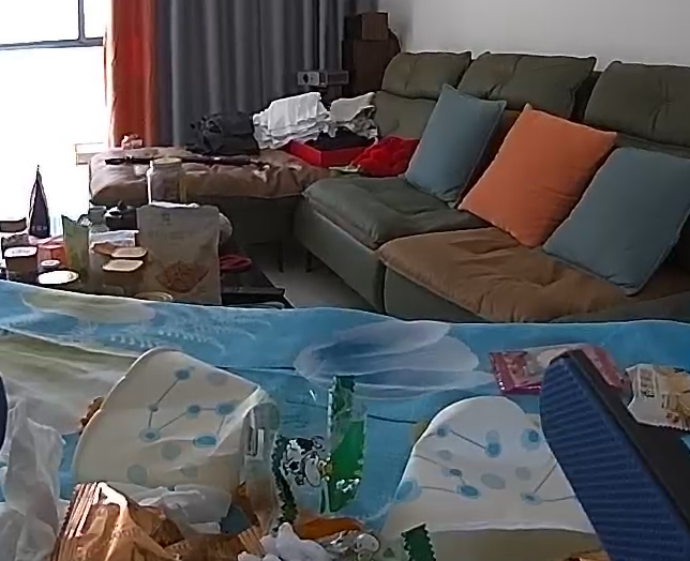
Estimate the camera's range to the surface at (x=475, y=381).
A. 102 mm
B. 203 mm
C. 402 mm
C
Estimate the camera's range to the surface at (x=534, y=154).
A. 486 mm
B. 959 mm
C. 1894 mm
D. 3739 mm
C
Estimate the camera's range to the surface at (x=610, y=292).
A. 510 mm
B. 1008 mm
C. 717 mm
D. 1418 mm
D
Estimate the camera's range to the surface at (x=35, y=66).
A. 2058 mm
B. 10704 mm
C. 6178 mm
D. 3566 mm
D
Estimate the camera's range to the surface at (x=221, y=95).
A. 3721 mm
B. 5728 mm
A
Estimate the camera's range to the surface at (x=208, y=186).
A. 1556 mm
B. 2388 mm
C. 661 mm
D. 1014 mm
B
